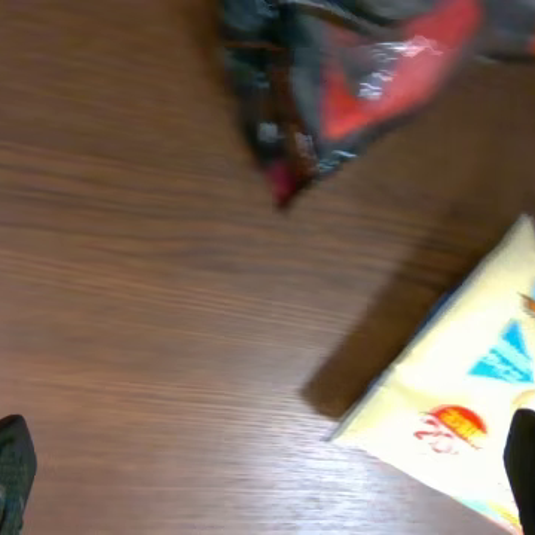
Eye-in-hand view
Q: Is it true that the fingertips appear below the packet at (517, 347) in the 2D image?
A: yes
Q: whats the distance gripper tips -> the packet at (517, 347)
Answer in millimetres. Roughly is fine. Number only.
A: 163
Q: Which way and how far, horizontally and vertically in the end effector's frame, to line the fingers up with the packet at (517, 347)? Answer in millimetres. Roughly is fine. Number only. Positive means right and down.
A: [110, 54]
